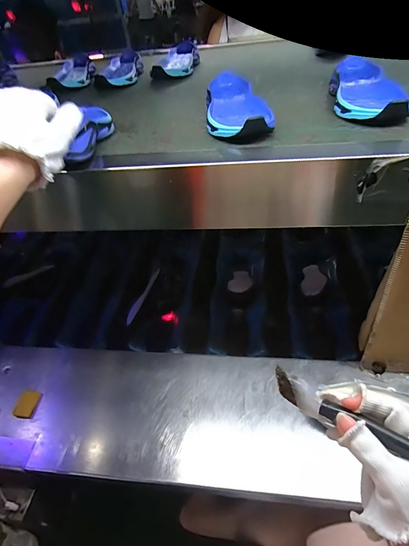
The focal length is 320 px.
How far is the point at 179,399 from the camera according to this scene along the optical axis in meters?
0.62

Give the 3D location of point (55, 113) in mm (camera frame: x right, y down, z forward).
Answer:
(-168, -180, 364)

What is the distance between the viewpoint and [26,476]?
0.61 m

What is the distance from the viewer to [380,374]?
619mm

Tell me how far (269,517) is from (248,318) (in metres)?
0.40

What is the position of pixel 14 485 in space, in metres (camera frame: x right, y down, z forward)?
(-0.347, 0.385, 0.587)

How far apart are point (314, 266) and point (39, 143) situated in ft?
2.36

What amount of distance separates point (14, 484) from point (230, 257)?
0.72 metres

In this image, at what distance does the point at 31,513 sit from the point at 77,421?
19.1 cm

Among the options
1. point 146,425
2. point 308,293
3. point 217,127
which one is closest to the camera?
point 217,127

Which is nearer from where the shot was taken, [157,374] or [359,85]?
[359,85]

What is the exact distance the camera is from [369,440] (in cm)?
26.9

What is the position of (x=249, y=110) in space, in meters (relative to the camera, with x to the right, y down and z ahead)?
(0.065, -0.235, 0.466)

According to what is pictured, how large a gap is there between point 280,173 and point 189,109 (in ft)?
0.65

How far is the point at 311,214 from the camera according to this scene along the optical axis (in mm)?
666

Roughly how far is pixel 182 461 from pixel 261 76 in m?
0.74

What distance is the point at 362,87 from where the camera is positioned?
48.4 cm

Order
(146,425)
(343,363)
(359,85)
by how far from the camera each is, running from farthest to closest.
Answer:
1. (343,363)
2. (146,425)
3. (359,85)

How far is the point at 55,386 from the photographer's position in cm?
67.2

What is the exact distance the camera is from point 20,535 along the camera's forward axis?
1.865 ft

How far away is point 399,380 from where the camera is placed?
1.987 feet

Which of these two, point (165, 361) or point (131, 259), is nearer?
point (165, 361)

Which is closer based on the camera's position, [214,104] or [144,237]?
[214,104]
